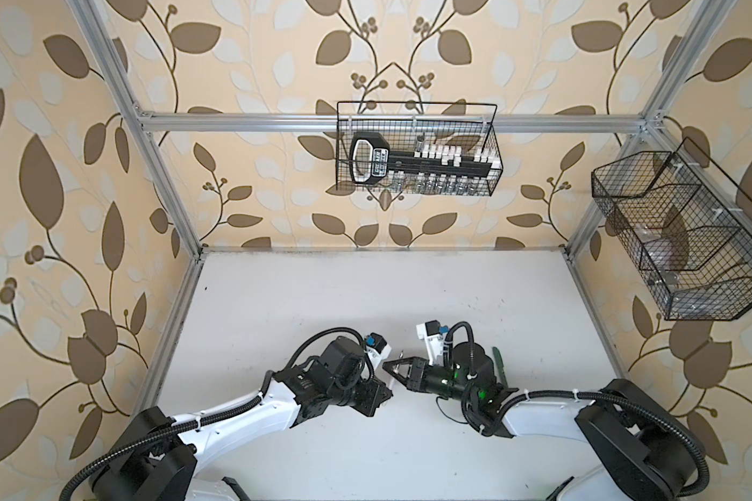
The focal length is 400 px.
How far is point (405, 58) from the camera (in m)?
0.84
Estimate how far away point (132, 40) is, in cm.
82.0
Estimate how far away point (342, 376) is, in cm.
66.4
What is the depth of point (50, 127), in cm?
70.1
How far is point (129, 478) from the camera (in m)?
0.45
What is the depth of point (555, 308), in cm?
109.2
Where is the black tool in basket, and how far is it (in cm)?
(371, 162), 85.4 cm
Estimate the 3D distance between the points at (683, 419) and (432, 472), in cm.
54.8
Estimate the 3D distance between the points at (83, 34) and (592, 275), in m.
1.39
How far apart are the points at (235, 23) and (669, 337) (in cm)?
114.6
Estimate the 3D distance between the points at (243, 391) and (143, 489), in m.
0.17
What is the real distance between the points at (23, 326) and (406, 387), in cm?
66.0
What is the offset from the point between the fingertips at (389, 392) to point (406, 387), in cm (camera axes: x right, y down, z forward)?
2.9, -2.4, -6.0
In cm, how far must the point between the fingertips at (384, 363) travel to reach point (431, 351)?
11.1
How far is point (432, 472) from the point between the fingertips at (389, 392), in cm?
18.7
